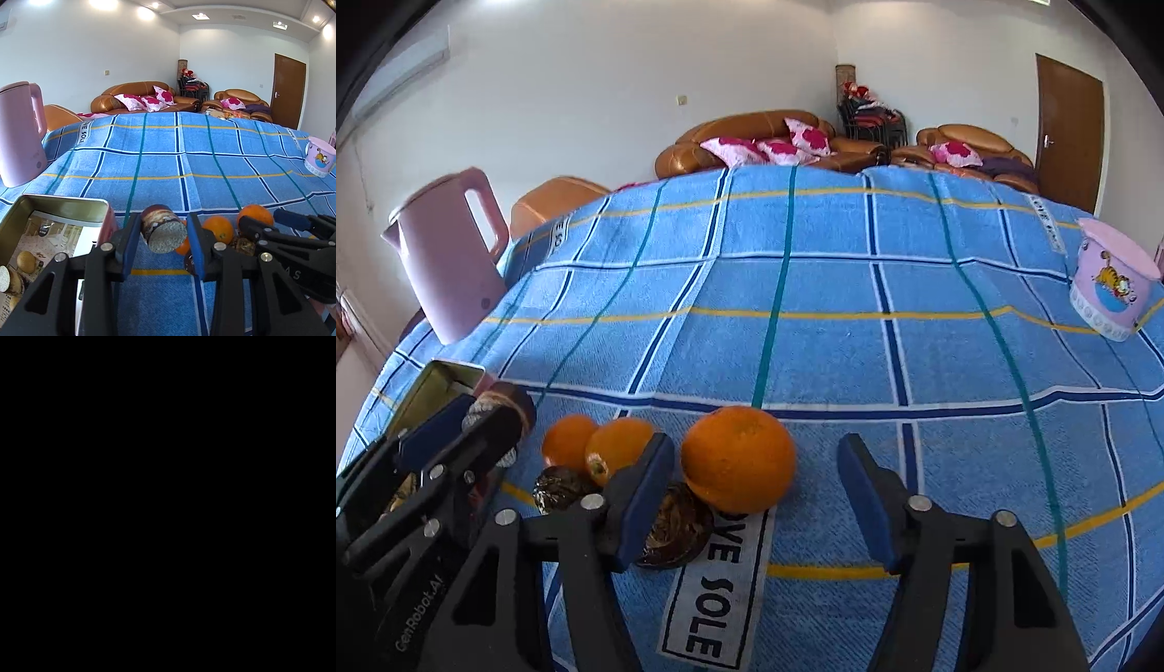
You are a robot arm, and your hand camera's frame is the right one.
Who's farther from the camera here, the big orange seen at (x=739, y=457) or the spot at (x=527, y=330)?
A: the big orange seen at (x=739, y=457)
B: the spot at (x=527, y=330)
=> B
How far from the camera would you say the spot at (x=657, y=105) is?
A: 1227 mm
B: 1814 mm
C: 2681 mm
D: 831 mm
=> B
what is distance of the spot at (x=857, y=573) to the camera
A: 166 mm
B: 281 mm
C: 58 mm
D: 98 mm
=> D
Give me the range from the camera to the spot at (x=667, y=350).
A: 360 mm
B: 651 mm
C: 199 mm
=> C
How far is the spot at (x=731, y=143) from where the picture was taken?
A: 4013 mm
B: 875 mm
C: 1873 mm
=> C
The spot at (x=861, y=269) and the spot at (x=656, y=274): which is further from the camera?
A: the spot at (x=861, y=269)
B: the spot at (x=656, y=274)
=> B
